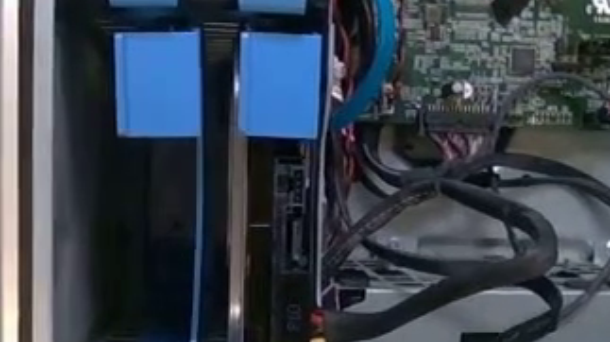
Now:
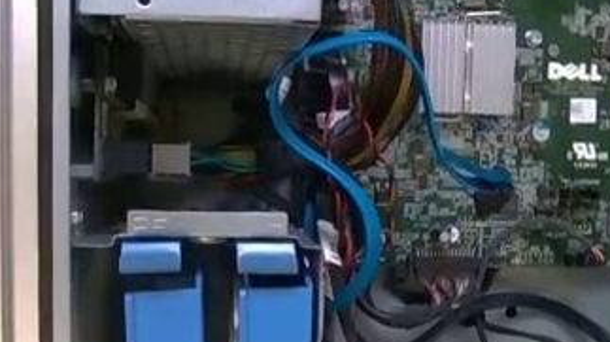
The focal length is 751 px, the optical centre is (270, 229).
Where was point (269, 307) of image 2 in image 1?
[274, 53]
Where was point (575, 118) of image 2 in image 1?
out of view
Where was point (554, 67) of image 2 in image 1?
out of view
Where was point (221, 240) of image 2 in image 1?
out of view
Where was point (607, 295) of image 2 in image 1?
out of view
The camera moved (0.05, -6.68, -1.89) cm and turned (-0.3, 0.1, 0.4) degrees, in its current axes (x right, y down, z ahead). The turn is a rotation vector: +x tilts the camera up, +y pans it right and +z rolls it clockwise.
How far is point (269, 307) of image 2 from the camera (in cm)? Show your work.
In image 1: (274, 53)
Lens distortion: small
Without the rotation = (274, 53) rotated by (0.3, -0.1, -0.4) degrees = (271, 49)
Parallax in y = 49 − 307 = -258 px
Pixels from centre = 49 − 229 = -180 px
Depth = (focal length × move down − pixels from centre × move ahead) / parallax = (751 × (-6.68) − (-180) × (-1.89)) / (-258) = (-5016.68 − 340.2) / (-258) = -5356.88 / (-258) = 20.8 cm
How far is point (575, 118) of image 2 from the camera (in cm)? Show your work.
In image 1: out of view, so can't triangulate
Depth by eye ≈ 35.2 cm
